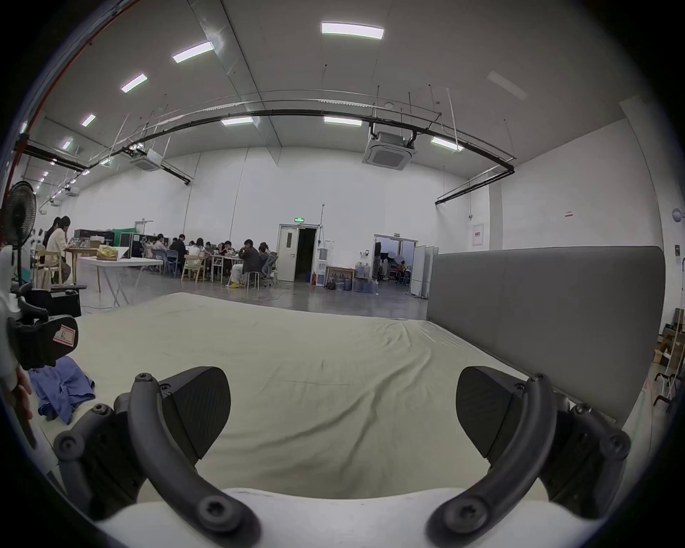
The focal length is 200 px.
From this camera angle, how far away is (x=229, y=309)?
1.11 metres

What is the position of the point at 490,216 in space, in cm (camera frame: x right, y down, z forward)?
(583.8, -227.9, 642.1)

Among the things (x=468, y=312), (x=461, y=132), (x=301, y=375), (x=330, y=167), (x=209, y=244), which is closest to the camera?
(x=301, y=375)

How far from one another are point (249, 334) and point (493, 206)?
9105 millimetres

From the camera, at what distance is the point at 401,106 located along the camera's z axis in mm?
4101

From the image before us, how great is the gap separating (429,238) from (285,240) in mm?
5681

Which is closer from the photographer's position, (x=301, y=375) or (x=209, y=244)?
(x=301, y=375)

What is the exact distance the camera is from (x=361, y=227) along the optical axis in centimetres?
744.2

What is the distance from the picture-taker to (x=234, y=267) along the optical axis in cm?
451.3

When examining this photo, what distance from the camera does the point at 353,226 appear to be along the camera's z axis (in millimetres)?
7418

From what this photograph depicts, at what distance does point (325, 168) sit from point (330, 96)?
3226 millimetres

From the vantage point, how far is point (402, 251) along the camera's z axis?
26.681 feet

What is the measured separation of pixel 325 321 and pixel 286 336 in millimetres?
355

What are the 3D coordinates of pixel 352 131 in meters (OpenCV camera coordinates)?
(0.356, -4.899, 5.825)

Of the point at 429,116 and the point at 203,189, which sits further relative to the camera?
the point at 203,189

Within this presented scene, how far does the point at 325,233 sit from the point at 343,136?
367.1 cm

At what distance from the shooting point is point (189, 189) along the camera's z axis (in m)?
6.66

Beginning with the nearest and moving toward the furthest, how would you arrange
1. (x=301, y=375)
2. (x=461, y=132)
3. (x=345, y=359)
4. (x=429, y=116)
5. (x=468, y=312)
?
(x=301, y=375) → (x=345, y=359) → (x=468, y=312) → (x=461, y=132) → (x=429, y=116)

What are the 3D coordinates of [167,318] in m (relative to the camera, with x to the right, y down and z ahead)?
(-0.856, 0.215, 0.740)

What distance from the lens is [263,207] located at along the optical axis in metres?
7.09

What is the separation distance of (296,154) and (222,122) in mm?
3191

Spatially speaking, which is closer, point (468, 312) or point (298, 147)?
point (468, 312)

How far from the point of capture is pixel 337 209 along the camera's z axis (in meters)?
7.33
